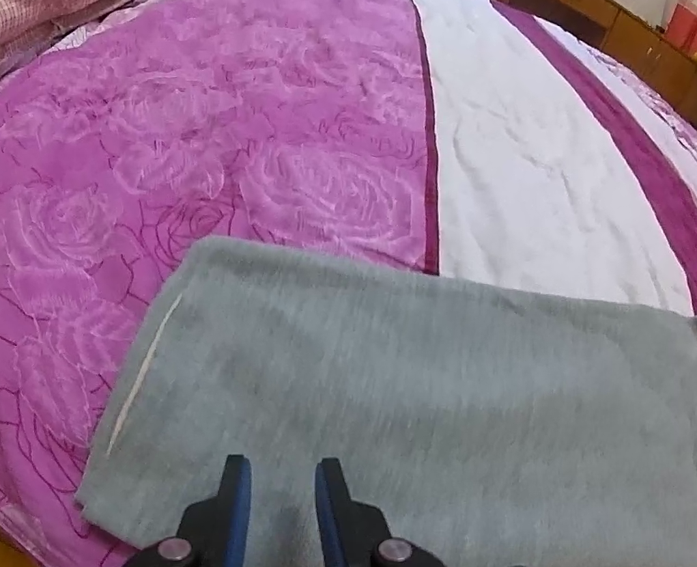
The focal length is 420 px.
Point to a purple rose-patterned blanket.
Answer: x=160, y=169
